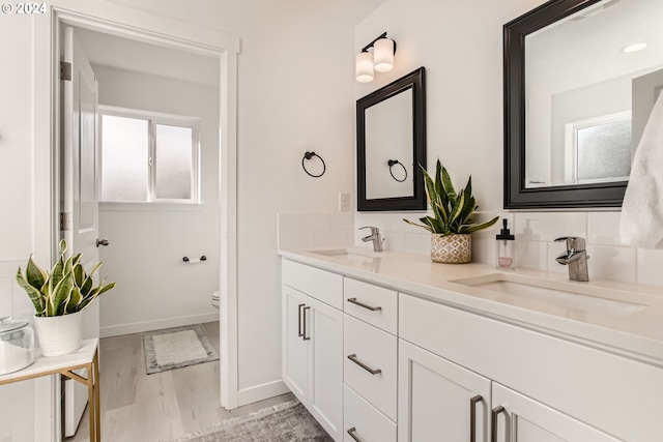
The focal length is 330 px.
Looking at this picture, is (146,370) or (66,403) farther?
(146,370)

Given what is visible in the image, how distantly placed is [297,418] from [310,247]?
37.0 inches

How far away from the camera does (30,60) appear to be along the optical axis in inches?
55.7

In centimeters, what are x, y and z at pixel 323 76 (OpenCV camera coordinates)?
(-5, -94, 216)

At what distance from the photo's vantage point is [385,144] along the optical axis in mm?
2023

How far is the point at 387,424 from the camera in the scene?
1.13 m

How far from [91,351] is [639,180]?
1.99m

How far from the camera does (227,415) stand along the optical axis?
1.79 m

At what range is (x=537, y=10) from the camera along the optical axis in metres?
1.22

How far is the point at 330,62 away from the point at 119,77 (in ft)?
6.65

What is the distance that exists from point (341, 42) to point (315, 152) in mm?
778

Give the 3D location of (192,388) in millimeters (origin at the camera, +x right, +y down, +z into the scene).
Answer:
(-862, 1039, 2055)

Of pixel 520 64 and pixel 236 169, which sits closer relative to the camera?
pixel 520 64

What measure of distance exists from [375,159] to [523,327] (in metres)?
1.51

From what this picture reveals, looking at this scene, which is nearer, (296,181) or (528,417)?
(528,417)

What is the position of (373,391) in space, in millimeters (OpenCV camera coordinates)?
(152, 618, 1200)

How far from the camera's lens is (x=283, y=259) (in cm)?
197

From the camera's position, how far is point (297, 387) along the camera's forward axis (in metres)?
1.77

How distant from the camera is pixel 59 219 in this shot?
1524 mm

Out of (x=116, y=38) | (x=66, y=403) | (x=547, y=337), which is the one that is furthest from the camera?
(x=116, y=38)

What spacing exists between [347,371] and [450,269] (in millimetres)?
583

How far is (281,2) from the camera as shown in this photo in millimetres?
1991

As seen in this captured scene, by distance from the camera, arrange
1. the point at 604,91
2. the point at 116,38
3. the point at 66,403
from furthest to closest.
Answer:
the point at 116,38 > the point at 66,403 > the point at 604,91
